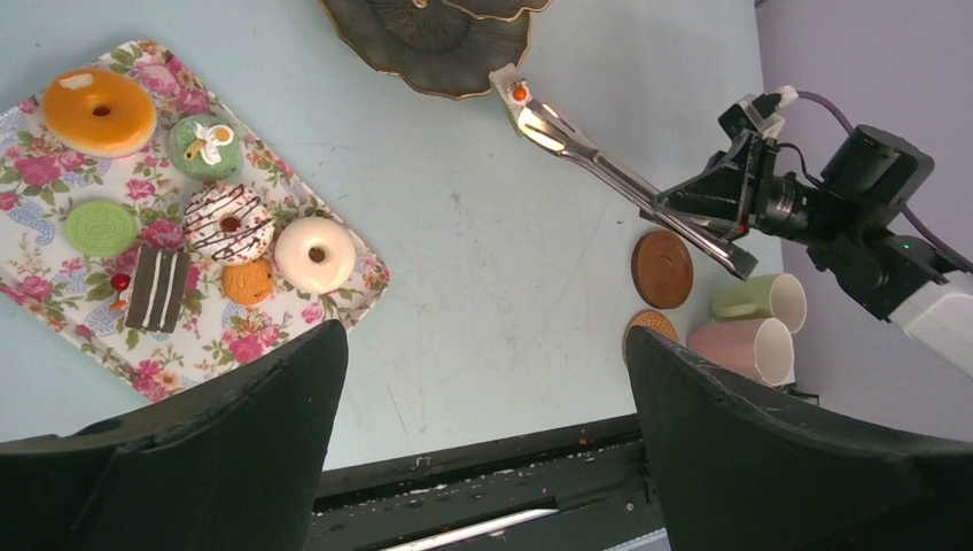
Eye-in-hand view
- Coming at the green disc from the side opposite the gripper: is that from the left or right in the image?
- Left
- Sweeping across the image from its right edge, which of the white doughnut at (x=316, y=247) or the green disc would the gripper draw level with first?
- The white doughnut
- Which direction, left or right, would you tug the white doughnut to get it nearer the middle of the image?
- Right
